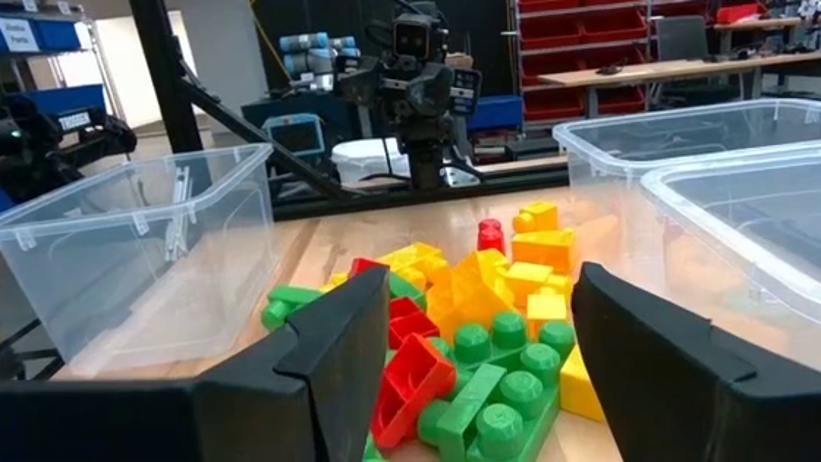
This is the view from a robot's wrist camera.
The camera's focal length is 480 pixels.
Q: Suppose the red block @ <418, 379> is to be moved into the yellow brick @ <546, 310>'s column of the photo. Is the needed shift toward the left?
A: no
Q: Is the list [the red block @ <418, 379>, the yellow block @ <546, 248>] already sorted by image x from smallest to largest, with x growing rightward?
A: yes
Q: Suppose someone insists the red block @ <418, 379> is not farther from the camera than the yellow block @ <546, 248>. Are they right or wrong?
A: right
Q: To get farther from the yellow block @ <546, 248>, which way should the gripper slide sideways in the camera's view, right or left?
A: left
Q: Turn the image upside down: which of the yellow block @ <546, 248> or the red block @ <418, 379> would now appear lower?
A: the yellow block
